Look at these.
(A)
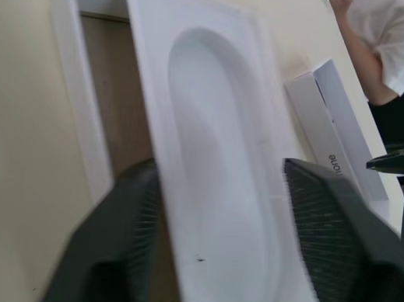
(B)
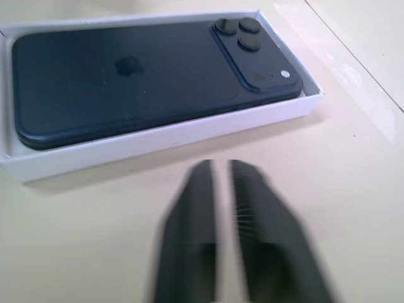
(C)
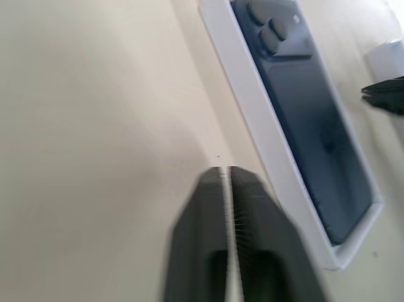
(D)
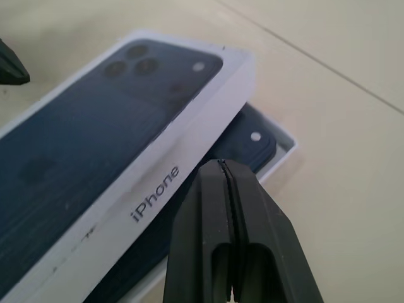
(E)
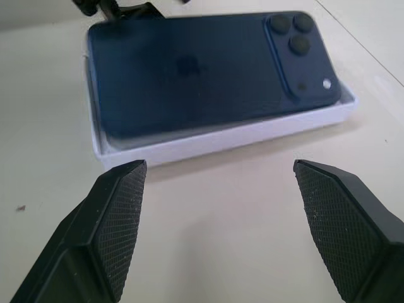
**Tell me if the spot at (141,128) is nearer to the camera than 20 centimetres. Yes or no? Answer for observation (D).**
Yes.

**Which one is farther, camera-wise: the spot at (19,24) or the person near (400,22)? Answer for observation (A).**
person near (400,22)

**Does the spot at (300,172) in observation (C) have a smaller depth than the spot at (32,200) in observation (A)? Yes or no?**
No.

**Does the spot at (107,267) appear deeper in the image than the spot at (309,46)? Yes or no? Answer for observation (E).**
No.

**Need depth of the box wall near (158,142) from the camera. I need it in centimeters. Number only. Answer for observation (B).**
13.4

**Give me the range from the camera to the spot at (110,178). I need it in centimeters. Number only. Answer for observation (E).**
7.6

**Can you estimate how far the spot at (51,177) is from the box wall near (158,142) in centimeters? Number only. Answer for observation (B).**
5.6

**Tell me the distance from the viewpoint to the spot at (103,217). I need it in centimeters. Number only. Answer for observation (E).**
6.1

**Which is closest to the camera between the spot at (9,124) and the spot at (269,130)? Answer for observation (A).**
spot at (9,124)

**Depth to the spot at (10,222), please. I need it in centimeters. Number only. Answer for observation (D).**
9.9

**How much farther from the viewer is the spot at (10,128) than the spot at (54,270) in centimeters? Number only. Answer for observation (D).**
5.8

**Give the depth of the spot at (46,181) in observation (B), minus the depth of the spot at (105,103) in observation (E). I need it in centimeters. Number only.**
-3.0

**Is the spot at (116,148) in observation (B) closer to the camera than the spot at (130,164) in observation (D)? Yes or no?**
No.

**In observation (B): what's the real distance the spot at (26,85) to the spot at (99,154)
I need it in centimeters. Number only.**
5.1

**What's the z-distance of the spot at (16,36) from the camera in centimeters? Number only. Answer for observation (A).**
11.4

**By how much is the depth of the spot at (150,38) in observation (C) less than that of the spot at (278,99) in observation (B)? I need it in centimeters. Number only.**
4.1

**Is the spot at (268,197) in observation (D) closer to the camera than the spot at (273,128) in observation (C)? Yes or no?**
Yes.

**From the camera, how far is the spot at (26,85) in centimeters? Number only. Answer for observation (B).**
12.6

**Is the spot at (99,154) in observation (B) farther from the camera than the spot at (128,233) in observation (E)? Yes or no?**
Yes.

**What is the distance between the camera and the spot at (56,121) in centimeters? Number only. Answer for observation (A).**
11.6

